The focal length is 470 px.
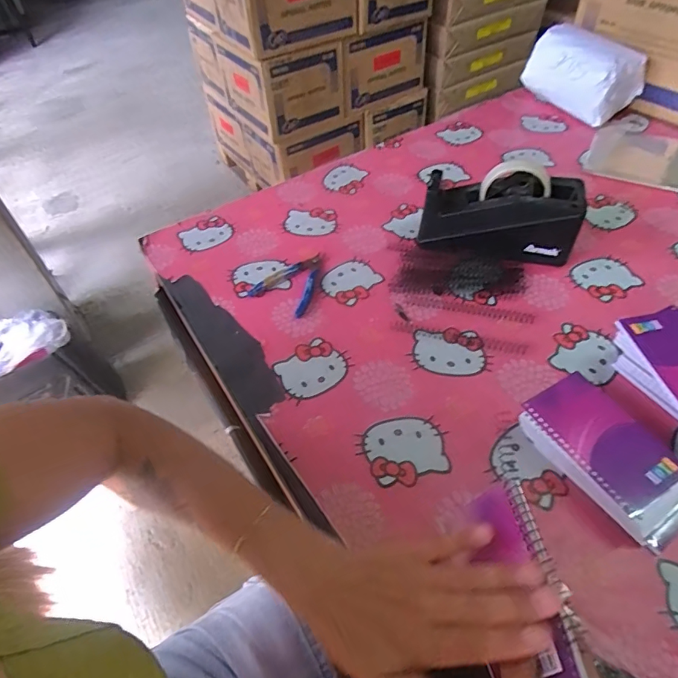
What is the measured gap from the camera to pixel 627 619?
37.5 centimetres

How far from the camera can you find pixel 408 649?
1.007 ft

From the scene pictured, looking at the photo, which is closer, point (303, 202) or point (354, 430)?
point (354, 430)

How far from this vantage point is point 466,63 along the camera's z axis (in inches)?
91.16

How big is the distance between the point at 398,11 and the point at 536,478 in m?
2.073

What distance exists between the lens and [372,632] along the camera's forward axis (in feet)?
1.055

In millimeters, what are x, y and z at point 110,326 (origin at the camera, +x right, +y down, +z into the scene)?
(-950, -53, 1949)

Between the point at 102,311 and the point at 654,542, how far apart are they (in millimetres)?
2038

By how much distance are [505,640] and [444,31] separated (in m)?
2.448

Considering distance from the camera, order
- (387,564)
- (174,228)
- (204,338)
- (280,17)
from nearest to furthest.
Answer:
1. (387,564)
2. (204,338)
3. (174,228)
4. (280,17)

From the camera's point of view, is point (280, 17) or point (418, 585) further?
point (280, 17)

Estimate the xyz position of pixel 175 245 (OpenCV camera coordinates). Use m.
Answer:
(-0.250, -0.143, 0.718)

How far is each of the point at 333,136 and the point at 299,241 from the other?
62.96 inches

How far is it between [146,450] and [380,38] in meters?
2.114

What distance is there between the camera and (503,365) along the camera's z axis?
0.541m

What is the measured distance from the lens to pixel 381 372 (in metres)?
0.542

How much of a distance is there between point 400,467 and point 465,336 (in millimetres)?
189

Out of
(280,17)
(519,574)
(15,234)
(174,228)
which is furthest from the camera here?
(280,17)

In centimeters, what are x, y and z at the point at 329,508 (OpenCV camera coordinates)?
(-0.9, 16.0, 44.4)

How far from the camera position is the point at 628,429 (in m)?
0.443

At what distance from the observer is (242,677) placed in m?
0.475

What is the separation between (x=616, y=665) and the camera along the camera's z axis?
0.356m

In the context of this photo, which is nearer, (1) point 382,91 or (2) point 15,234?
(2) point 15,234
